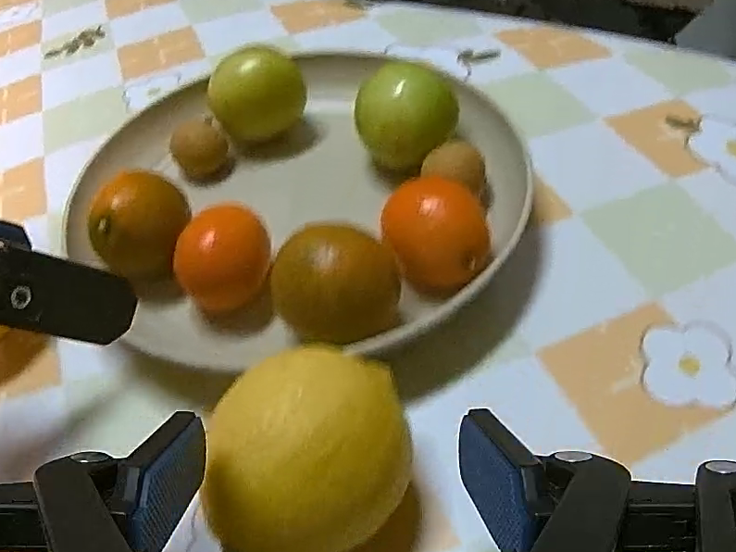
A rangefinder aimed at the lemon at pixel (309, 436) accidentally measured the greener fruit at pixel (407, 102) instead. Is the resulting reading for the lemon too high or too low?
too high
If a torch held at the camera lights two identical objects, which ends up lit more strongly, the greener fruit at pixel (407, 102) or the lemon?
the lemon
If you swept your eyes up from the bottom edge of the picture, which of the greener fruit at pixel (407, 102) or the lemon would you come to first?
the lemon
